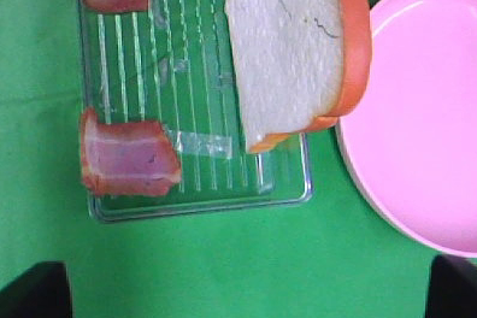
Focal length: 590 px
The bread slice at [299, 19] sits 22.5 cm from the gripper's fingertips.
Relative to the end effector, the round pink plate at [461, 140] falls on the right.
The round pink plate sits 45.6 cm from the camera.
